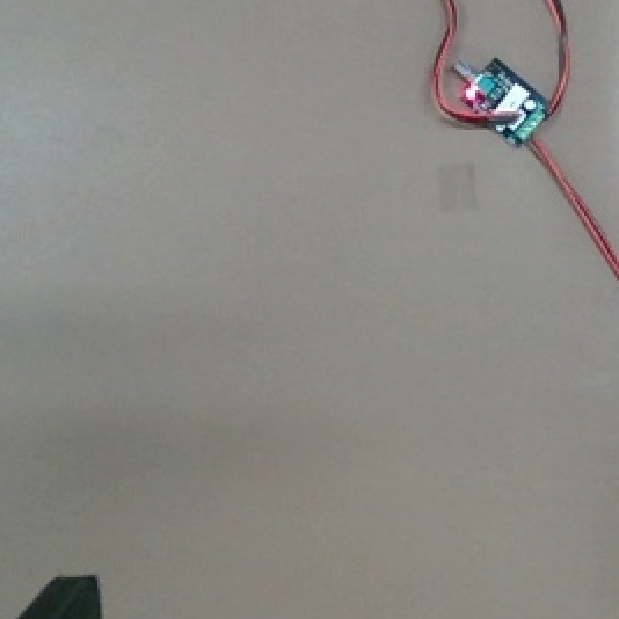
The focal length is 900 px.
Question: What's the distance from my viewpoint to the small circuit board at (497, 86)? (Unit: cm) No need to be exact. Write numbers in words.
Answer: Fifty-seven centimetres.

